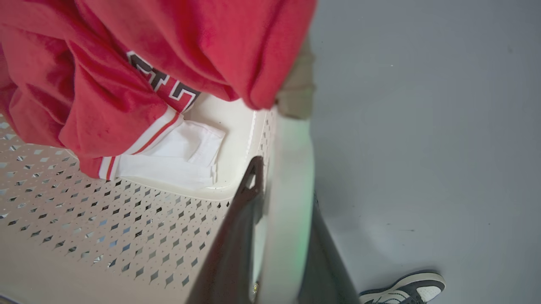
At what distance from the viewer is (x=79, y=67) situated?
0.565ft

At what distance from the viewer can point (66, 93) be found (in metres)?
0.194

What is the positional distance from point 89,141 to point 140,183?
8.5 cm

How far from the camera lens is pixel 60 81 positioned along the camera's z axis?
18.8cm

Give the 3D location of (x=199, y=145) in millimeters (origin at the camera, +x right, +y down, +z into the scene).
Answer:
(-75, -5, 228)

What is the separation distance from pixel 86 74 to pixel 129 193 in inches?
5.65

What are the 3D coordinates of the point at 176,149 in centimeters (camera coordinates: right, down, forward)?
(-10.1, 0.0, 22.8)

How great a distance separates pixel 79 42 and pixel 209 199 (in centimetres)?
19.4

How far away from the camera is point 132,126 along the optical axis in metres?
0.199

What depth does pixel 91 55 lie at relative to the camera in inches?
6.65

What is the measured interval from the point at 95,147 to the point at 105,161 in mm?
39

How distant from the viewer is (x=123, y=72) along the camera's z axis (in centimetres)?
18.5

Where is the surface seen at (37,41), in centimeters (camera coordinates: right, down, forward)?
(-19.9, -9.3, 16.8)

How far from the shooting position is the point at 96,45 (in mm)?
166

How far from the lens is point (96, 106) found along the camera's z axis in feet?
0.618

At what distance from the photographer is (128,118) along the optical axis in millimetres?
194
